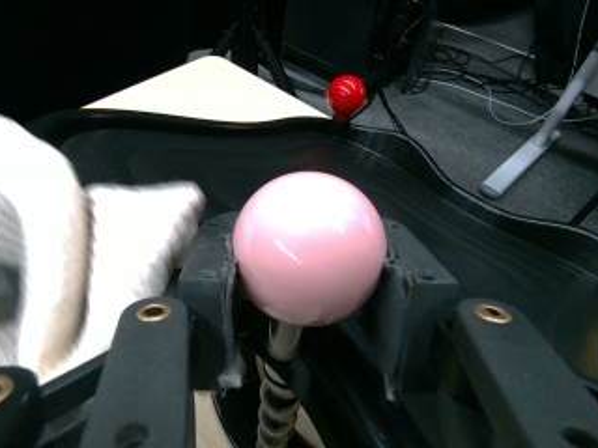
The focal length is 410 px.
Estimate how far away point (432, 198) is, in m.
0.310
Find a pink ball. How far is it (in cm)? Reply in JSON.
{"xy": [309, 249], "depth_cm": 7.5}
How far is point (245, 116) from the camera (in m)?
0.540
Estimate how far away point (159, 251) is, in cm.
9.8
